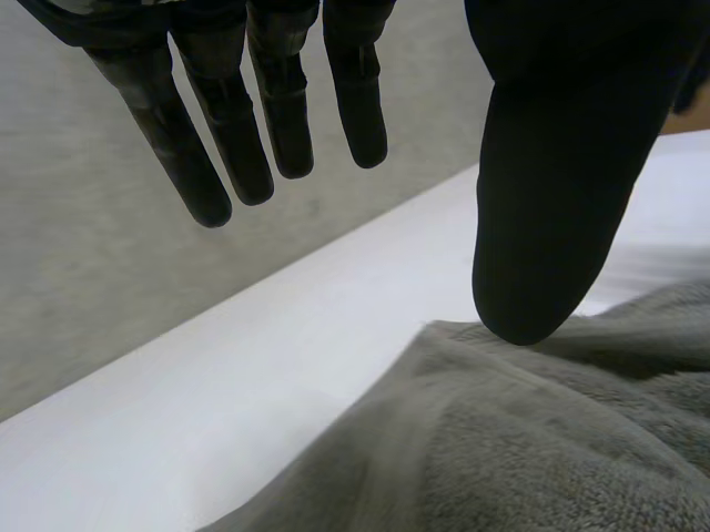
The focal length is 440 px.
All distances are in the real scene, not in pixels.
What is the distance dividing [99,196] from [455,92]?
690 millimetres

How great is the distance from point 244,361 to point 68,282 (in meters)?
0.294

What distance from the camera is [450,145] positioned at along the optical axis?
2.984 ft

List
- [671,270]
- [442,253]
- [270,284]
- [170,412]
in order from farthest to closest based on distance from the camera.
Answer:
[270,284], [442,253], [170,412], [671,270]

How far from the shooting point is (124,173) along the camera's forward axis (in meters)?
0.595

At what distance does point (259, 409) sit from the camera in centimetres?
37.8

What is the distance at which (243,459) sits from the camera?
32.6cm

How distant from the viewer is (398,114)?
0.830 metres

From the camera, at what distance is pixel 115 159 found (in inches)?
23.13

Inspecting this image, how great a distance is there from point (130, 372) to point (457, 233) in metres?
0.465

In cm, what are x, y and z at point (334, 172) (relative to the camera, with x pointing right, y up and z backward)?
(-3.8, 17.2, -77.0)

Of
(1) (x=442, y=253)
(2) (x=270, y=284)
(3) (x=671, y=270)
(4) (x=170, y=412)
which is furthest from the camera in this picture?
(2) (x=270, y=284)

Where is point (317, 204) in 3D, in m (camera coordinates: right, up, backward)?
(-0.066, 0.114, -0.760)

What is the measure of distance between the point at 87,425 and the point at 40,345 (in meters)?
0.175

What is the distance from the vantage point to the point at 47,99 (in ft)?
1.769

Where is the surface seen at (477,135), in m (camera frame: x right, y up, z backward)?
(0.265, 0.292, -0.947)

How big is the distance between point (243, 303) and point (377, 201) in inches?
12.93

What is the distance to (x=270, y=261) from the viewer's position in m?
0.724

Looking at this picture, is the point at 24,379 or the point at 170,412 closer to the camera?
the point at 170,412

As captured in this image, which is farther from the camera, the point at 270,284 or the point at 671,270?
the point at 270,284

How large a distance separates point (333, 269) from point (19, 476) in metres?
0.415

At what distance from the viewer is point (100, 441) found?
1.387 feet

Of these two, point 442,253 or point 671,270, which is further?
point 442,253
